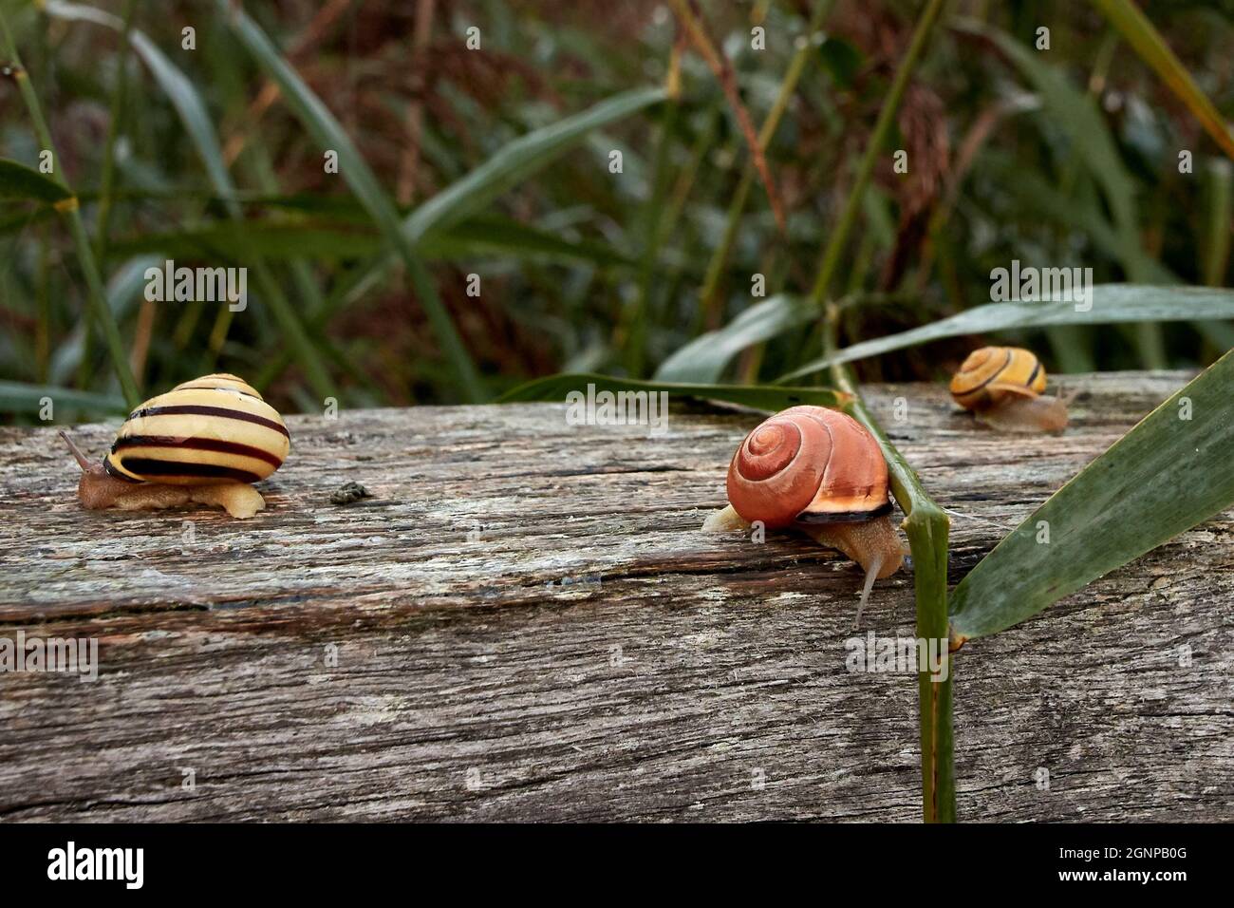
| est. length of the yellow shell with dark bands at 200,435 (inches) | 0.8 |
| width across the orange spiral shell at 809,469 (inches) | 0.7 |
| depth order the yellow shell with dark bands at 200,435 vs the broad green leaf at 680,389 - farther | broad green leaf |
